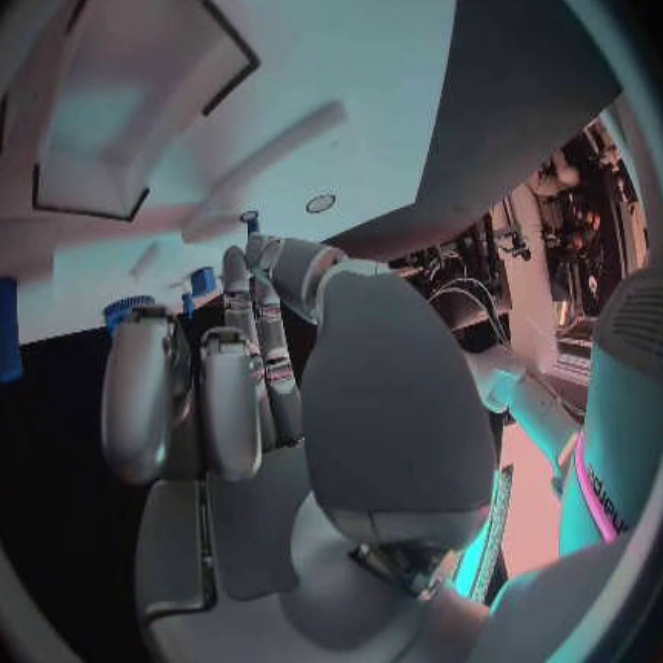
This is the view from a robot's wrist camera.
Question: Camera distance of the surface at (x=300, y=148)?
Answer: approximately 81 millimetres

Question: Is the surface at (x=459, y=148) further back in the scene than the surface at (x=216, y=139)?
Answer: yes

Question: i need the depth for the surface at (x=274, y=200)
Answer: approximately 114 millimetres

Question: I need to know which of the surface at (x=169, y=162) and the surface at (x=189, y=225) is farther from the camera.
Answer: the surface at (x=189, y=225)

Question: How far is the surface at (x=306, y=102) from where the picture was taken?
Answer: approximately 58 millimetres

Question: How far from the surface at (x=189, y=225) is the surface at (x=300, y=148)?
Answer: approximately 75 millimetres

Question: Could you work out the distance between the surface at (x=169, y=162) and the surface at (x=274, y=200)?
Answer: approximately 68 millimetres

